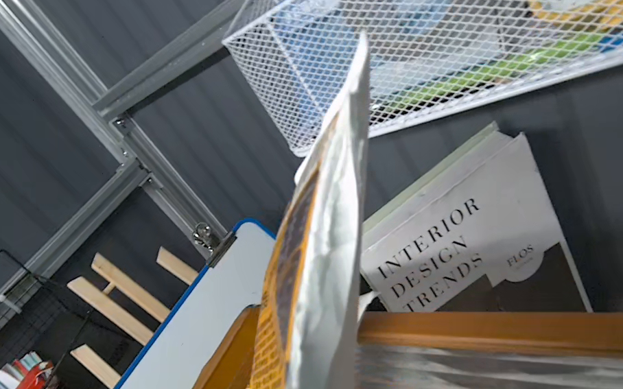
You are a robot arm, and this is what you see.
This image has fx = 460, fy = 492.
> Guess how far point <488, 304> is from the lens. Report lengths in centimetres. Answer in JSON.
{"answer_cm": 42.7}
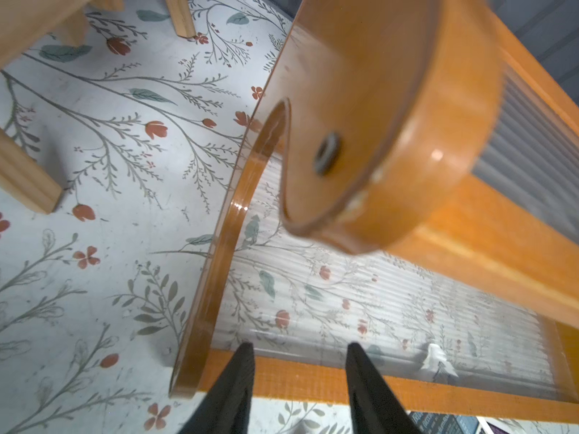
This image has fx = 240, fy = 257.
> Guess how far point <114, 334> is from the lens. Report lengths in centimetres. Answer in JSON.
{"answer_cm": 14.0}
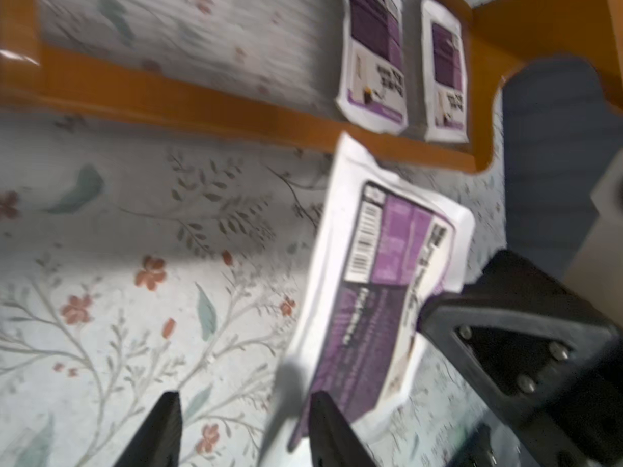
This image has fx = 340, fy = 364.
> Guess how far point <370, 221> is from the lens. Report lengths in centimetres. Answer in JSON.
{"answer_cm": 11.2}
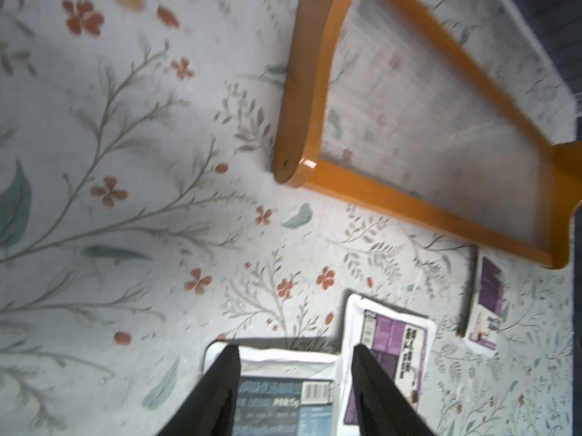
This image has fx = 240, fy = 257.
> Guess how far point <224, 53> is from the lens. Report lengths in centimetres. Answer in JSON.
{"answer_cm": 15.3}
